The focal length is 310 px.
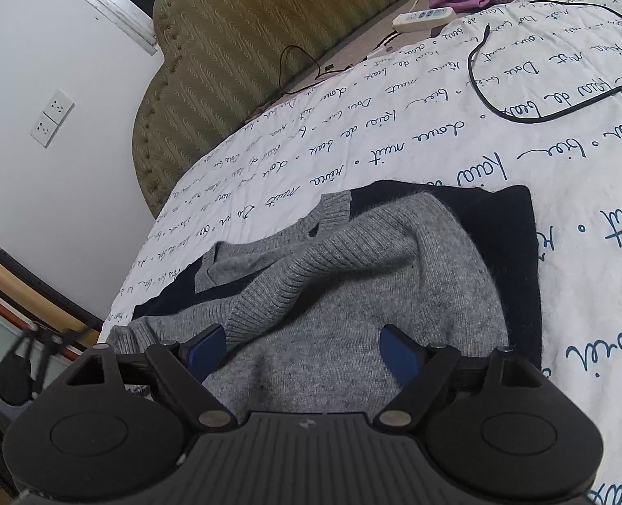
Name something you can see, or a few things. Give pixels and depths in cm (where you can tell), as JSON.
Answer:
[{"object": "black cable", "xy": [527, 120]}, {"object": "white remote", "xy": [420, 16], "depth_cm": 52.9}, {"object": "padded olive headboard", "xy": [235, 64], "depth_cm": 78.7}, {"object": "white bedspread", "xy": [392, 145], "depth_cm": 26.7}, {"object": "grey knit sweater", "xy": [351, 294], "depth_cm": 17.5}]

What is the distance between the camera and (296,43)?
2.710ft

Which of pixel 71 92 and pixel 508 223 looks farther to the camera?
pixel 71 92

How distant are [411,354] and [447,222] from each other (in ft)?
0.223

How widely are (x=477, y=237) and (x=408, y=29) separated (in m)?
0.687

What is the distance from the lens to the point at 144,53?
0.700m

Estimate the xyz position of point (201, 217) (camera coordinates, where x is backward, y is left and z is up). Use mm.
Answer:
(-476, 177, 58)

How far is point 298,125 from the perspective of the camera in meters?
0.451

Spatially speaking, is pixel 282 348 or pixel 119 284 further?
pixel 119 284

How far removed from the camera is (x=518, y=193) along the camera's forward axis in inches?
5.40

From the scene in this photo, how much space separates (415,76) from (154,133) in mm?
768

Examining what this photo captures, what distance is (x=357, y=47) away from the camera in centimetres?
77.3

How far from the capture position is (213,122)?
33.04 inches

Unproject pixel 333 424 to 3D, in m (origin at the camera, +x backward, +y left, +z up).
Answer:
(-0.055, -0.005, -0.034)

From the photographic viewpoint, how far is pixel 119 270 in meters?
0.941

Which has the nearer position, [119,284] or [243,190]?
[243,190]

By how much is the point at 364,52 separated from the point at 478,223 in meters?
0.745

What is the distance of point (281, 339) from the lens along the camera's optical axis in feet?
0.638
